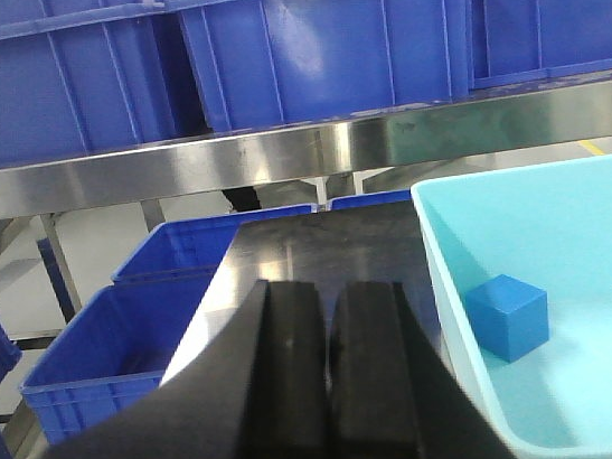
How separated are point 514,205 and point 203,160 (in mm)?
361

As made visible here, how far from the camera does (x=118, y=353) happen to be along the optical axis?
1.09 m

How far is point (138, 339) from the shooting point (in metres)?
1.14

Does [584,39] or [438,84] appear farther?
[584,39]

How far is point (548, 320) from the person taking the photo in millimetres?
344

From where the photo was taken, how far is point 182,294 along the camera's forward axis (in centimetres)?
112.6

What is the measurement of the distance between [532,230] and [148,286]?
886mm

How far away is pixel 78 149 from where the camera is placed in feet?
2.21

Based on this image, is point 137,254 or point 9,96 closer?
point 9,96

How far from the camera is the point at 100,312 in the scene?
106.0 cm

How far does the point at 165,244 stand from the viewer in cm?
139.9

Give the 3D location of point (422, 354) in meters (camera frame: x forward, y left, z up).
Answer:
(0.092, -0.019, -0.020)

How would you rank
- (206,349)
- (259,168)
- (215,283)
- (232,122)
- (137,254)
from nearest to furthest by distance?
(206,349) → (215,283) → (259,168) → (232,122) → (137,254)

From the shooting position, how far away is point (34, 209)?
65.5 cm

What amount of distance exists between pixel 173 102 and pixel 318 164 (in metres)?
0.21

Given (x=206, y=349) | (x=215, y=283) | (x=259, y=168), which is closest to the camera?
(x=206, y=349)

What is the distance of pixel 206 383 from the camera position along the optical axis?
81mm

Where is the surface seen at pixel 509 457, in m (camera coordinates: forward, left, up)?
(0.073, -0.026, -0.029)

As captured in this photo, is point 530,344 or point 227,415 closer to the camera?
point 227,415

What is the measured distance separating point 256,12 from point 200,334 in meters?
0.38

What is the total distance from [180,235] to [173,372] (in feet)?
3.50

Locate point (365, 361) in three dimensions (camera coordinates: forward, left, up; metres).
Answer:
(0.089, -0.009, -0.021)

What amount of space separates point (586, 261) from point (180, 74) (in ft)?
1.73
